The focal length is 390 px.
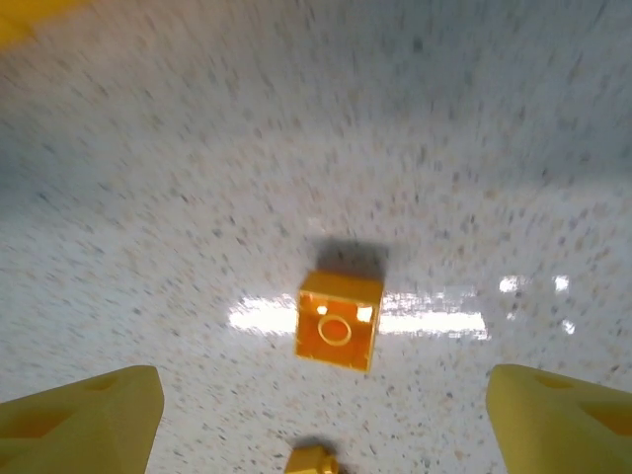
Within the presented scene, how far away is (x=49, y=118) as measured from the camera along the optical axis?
178 mm

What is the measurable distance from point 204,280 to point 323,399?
3.25 inches

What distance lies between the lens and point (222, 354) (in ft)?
0.650

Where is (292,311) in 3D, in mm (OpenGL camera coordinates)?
(-11, -33, -179)

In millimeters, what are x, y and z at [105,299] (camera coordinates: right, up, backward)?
(-114, -32, -207)

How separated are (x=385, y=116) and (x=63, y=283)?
19.2 centimetres

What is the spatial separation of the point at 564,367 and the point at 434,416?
6.0 centimetres

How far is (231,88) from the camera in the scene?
0.152 meters

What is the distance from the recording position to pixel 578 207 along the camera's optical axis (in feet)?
0.443

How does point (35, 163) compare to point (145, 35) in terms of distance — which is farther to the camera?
point (35, 163)

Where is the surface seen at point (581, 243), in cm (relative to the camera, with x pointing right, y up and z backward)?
(9.5, -0.1, -13.9)

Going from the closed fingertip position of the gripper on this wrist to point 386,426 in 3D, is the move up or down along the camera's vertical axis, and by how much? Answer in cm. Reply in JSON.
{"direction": "down", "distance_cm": 5.6}

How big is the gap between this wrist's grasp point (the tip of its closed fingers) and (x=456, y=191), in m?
0.089

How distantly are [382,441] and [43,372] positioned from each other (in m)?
0.211

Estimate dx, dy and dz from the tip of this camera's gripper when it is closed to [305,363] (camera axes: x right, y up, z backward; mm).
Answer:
(-7, -25, -94)

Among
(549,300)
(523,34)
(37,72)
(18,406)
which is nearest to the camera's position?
(18,406)

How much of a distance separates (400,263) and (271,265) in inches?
2.24

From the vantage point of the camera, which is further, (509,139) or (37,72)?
(37,72)

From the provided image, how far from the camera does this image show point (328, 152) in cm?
15.1

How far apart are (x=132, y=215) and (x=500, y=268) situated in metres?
0.164

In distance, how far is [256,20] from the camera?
141 mm

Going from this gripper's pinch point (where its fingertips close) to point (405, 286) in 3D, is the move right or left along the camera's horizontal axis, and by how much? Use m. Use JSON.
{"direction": "right", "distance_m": 0.035}

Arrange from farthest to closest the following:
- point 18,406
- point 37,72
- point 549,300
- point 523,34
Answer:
point 37,72 > point 549,300 > point 523,34 > point 18,406

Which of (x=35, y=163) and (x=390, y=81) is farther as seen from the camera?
(x=35, y=163)

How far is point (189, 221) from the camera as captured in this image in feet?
0.582

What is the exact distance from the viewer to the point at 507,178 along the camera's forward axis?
138 mm

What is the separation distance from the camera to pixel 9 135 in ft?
0.613
